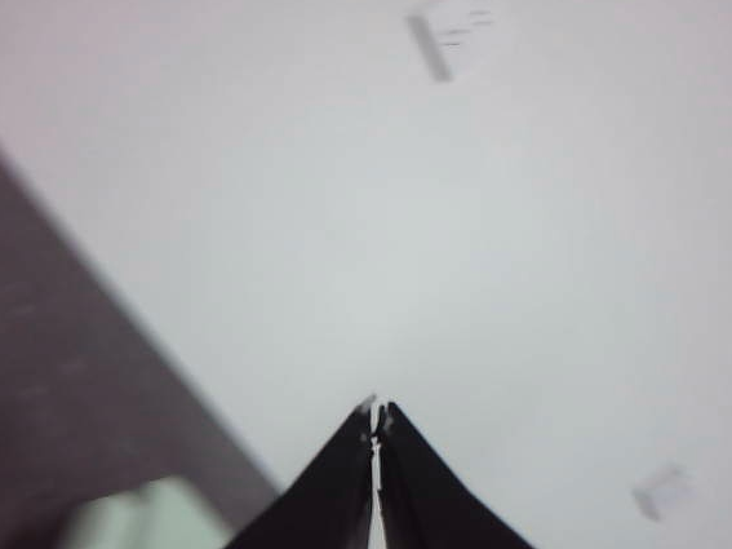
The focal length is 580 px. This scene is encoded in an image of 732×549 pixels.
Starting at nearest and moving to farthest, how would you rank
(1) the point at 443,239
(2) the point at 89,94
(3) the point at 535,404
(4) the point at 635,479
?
(2) the point at 89,94
(1) the point at 443,239
(3) the point at 535,404
(4) the point at 635,479

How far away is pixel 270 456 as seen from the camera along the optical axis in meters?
0.828

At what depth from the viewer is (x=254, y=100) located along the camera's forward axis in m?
0.679

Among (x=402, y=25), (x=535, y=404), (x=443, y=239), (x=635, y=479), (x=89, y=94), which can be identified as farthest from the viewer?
(x=635, y=479)

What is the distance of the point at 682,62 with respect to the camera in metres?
0.783

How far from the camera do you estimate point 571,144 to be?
2.571 feet

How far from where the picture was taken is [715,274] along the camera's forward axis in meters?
0.902

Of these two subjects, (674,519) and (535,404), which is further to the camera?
(674,519)

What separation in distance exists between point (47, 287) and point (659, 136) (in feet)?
2.551

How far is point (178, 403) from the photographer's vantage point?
710 millimetres

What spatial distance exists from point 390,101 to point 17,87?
0.403 metres

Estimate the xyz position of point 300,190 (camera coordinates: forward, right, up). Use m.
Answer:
(0.723, -0.081, 0.103)

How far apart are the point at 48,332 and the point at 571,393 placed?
73.0 cm

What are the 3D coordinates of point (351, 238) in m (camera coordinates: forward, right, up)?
(0.757, -0.018, 0.047)

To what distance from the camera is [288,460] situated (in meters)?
0.837

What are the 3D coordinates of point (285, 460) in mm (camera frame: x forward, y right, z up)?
(837, -114, -266)

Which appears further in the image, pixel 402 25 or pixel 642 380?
pixel 642 380

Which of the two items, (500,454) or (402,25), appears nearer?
(402,25)

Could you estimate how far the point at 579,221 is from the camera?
32.40 inches

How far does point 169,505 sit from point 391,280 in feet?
1.557

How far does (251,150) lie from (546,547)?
2.716 ft

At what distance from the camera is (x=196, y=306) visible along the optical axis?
2.412ft

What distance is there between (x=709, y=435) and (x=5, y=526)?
105.3 cm
